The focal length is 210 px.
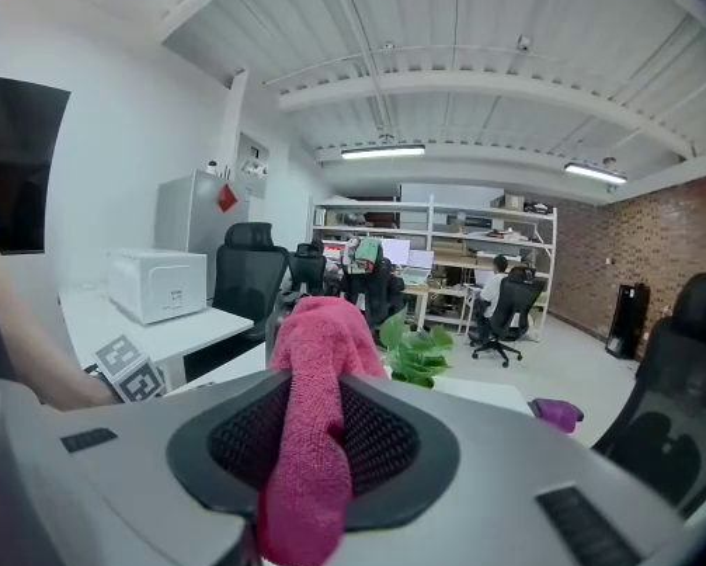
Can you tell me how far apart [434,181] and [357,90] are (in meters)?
2.405

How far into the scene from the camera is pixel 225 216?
1239mm

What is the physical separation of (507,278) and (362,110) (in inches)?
101.66

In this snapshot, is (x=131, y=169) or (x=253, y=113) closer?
(x=131, y=169)

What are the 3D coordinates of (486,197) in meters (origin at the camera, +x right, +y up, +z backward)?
(3.081, 1.864, -4.306)

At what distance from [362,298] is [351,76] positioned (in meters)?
2.311

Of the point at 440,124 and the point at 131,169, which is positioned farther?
the point at 440,124

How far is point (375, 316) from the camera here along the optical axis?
2.034m

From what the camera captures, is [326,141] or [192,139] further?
[326,141]

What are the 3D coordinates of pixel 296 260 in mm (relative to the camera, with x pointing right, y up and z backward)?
(-654, 261, -2402)

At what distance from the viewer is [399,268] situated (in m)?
2.772

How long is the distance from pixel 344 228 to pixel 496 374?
280.4 cm

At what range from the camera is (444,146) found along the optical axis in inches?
113.29

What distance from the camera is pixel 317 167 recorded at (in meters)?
3.441

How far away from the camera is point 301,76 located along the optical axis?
1.608m

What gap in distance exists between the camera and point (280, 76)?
5.154 ft

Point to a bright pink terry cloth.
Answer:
[316, 358]

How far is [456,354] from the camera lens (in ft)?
7.729
